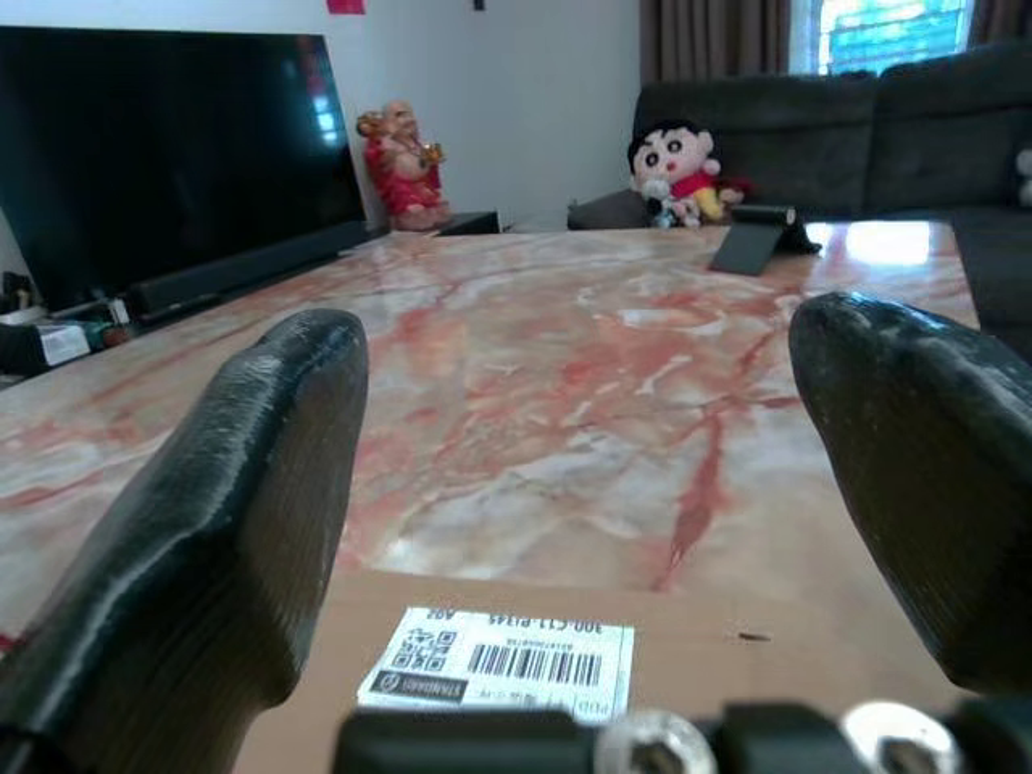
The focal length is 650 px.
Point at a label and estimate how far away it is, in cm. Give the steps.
Pixel: (502, 665)
Edge pixels: (382, 656), (631, 672)
Size in pixels = sqrt((631 - 382)^2 + (672 - 656)^2) = 250 px
True size ≈ 9.6 cm
Depth = focal length * true size / size in pixels = 650 * 9.6 / 250 = 25.0 cm
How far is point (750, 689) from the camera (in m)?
0.22
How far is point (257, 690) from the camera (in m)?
0.07
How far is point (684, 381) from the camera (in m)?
0.45
